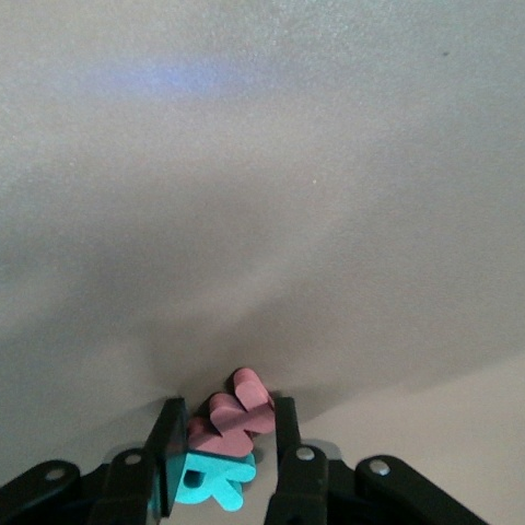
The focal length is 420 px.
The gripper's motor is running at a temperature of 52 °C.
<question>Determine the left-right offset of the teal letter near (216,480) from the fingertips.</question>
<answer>0.2in left</answer>
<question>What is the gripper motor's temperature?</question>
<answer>The gripper motor's temperature is 52 °C.</answer>
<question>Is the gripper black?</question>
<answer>Yes, it's black.</answer>
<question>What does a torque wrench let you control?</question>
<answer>It lets you control how tightly a bolt or nut is turned by applying a set torque.</answer>
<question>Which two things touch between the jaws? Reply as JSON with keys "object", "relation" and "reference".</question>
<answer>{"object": "pink letter", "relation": "next to", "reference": "teal letter"}</answer>
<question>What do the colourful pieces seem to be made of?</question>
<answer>They seem to be made of foam.</answer>
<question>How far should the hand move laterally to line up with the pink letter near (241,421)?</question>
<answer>0.2in right</answer>
